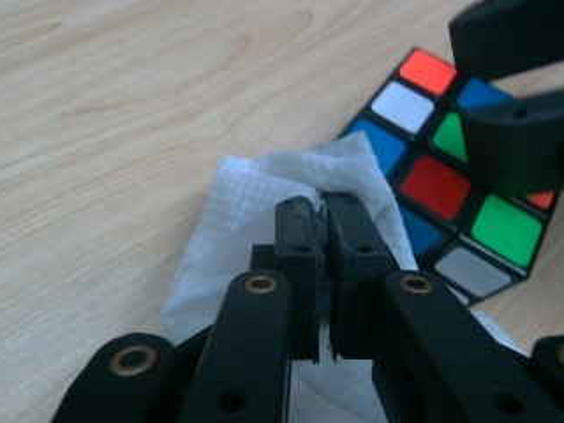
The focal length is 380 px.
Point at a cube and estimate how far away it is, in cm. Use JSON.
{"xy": [453, 189], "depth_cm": 9.5}
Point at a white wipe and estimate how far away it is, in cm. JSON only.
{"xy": [259, 203], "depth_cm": 9.6}
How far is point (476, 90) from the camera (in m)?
0.113
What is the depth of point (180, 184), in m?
0.154
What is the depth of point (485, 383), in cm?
4.8
